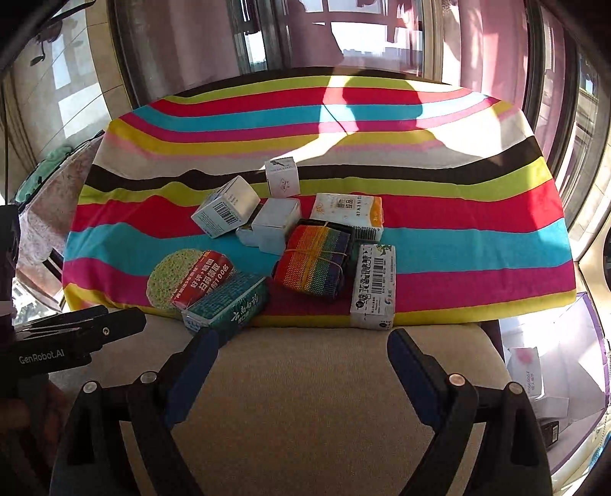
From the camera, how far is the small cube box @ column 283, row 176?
roughly 27.4 cm
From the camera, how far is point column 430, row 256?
roughly 21.6 cm
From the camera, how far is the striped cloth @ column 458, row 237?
roughly 22.8 cm
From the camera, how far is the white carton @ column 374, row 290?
roughly 16.9 cm
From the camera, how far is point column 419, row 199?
roughly 27.6 cm
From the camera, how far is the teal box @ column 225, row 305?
roughly 15.8 cm
